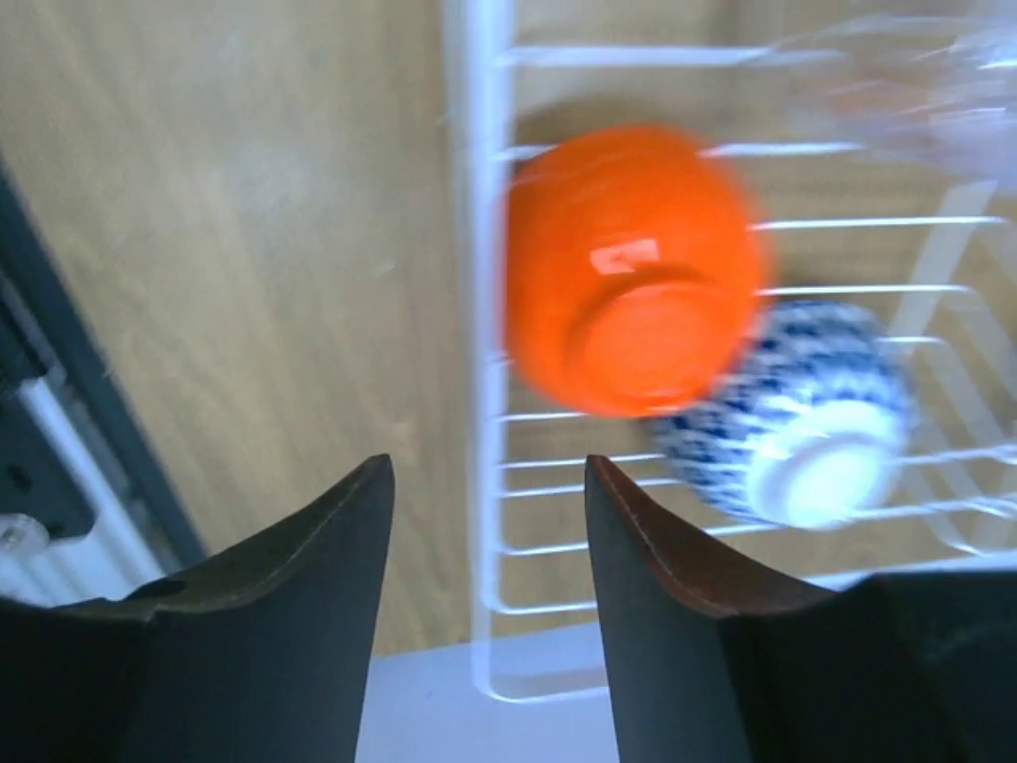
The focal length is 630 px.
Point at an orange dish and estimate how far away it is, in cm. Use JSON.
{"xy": [638, 263], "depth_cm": 19.1}
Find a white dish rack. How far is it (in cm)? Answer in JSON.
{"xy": [493, 59], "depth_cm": 22.0}
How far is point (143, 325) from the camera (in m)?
0.26
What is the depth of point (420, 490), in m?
0.33
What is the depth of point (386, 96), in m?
0.22
